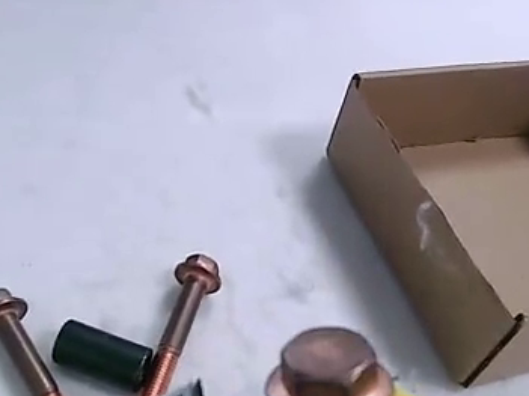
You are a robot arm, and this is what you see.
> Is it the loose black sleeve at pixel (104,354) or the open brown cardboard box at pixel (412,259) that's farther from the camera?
the open brown cardboard box
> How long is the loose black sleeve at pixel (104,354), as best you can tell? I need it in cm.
3.6 cm
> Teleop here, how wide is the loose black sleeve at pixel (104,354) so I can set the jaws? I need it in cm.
1.7 cm
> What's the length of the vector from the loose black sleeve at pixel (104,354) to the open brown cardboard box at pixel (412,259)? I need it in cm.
14.0 cm
